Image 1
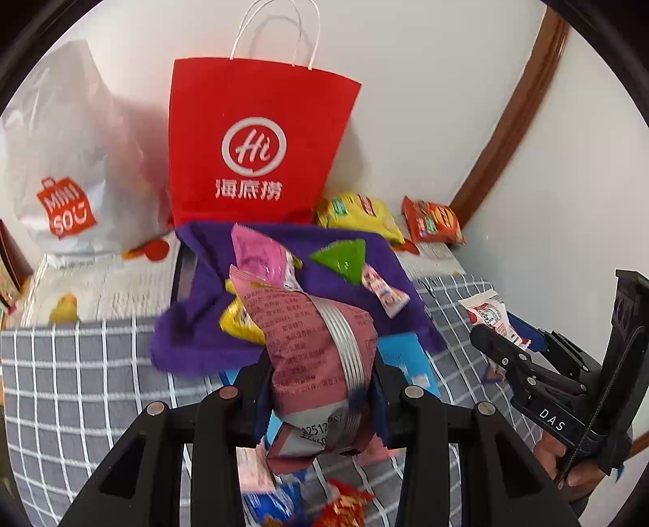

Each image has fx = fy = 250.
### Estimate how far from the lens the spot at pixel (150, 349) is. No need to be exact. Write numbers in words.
twenty-two centimetres

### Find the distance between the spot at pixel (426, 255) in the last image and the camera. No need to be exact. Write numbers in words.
fifty-two centimetres

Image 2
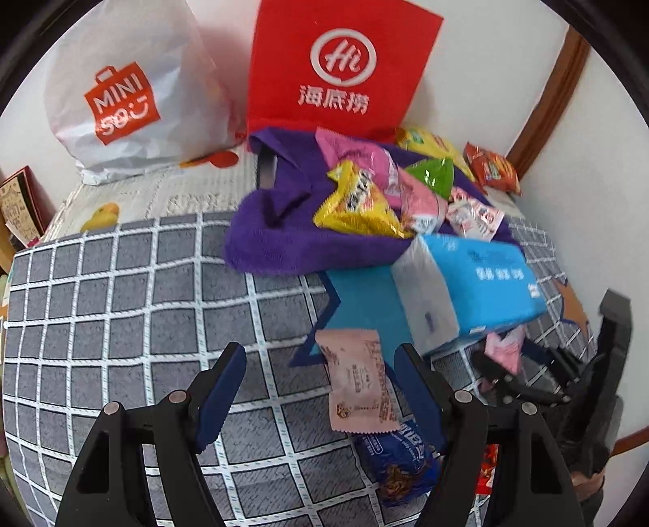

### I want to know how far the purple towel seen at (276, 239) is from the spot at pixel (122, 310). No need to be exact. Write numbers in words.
fourteen centimetres

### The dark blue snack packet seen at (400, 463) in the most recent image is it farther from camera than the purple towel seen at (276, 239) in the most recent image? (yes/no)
no

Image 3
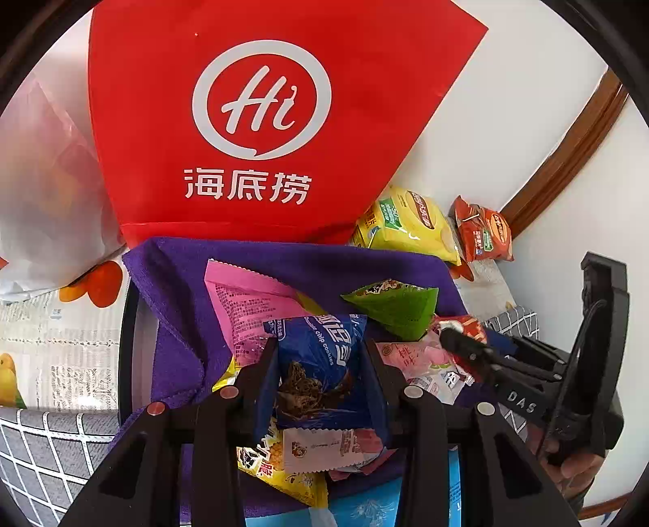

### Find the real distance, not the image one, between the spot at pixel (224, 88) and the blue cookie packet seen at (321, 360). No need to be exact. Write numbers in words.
fifteen centimetres

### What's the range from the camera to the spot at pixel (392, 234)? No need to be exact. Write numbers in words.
twenty-seven centimetres

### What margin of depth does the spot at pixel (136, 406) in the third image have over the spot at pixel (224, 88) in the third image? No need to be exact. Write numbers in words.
two centimetres

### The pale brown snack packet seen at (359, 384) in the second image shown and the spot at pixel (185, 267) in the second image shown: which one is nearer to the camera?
the pale brown snack packet seen at (359, 384) in the second image shown

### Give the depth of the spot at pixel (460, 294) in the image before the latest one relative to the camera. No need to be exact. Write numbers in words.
sixteen centimetres

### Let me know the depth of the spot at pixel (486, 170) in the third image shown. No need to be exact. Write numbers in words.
thirty-five centimetres

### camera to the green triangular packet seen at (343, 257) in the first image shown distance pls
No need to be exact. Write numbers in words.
thirty-seven centimetres

